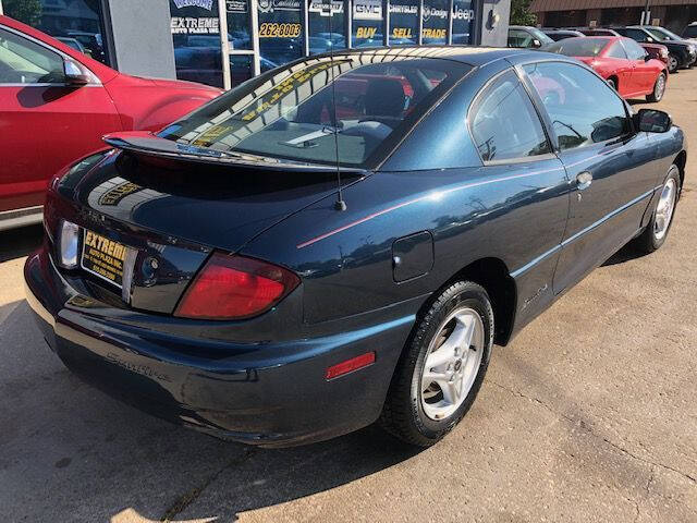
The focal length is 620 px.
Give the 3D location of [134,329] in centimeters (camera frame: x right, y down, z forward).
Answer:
(-69, 22, 199)

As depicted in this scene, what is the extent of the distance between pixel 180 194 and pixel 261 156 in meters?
0.41

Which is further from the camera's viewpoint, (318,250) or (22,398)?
(22,398)

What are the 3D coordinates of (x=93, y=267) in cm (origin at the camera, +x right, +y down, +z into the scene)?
(-91, 2, 221)

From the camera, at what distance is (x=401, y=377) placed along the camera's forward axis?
2213mm

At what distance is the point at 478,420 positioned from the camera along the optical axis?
2.73 meters

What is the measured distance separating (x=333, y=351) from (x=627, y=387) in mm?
1777

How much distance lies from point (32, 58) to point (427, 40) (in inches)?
427

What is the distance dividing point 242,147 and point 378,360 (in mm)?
1032

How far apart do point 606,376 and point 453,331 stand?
1.08m

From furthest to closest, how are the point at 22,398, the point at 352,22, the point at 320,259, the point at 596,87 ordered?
the point at 352,22 > the point at 596,87 > the point at 22,398 > the point at 320,259

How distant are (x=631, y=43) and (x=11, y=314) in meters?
13.0

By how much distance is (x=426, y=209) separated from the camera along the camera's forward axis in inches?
86.1

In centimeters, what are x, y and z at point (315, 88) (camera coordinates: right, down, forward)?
(-15, -77, 275)

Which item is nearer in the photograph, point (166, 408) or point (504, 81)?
point (166, 408)

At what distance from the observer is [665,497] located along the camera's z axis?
2295mm

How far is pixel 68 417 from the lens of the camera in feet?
8.83

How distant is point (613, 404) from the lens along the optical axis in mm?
2861

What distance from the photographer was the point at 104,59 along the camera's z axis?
8266mm

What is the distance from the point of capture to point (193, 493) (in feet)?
7.47

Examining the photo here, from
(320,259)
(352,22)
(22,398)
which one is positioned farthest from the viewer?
(352,22)

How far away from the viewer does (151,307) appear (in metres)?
1.98
